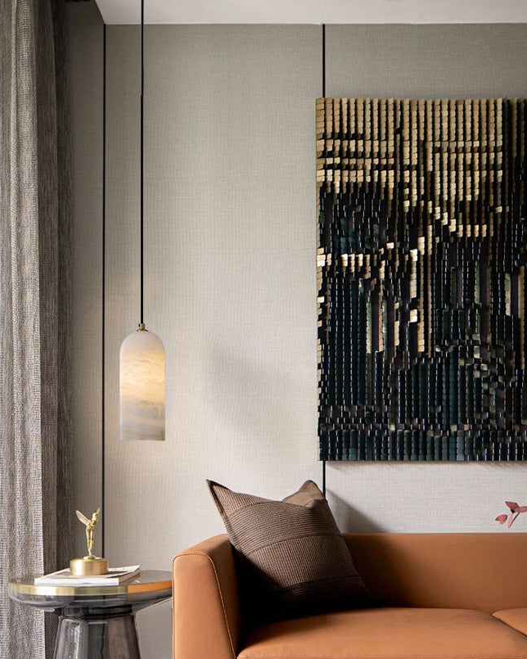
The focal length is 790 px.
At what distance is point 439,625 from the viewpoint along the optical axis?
232 centimetres

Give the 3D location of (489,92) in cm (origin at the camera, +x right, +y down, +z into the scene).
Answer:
(91, -95, 319)

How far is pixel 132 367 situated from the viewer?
2.67m

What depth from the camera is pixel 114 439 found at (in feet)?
10.0

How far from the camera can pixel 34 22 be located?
268 cm

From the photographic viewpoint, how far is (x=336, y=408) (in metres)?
3.03

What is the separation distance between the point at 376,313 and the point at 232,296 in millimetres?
565

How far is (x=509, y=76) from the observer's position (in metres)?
3.19

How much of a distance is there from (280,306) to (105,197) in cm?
82

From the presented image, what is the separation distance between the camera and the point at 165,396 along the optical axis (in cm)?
306

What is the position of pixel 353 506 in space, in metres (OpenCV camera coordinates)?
(0.35, 0.68, 3.02)

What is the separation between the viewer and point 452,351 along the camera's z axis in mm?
3043

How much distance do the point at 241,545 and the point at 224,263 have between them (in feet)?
3.74

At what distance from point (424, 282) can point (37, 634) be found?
1.88 metres

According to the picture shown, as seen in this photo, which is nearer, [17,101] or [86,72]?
[17,101]

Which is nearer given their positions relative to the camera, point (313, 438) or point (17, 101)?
point (17, 101)

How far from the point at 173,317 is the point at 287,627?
1.30m

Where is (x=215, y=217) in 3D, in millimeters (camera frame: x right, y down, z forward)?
(-190, -445, 3136)

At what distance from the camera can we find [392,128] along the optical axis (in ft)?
10.3

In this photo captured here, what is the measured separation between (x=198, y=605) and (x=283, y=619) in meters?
0.39

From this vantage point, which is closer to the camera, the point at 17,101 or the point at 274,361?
the point at 17,101
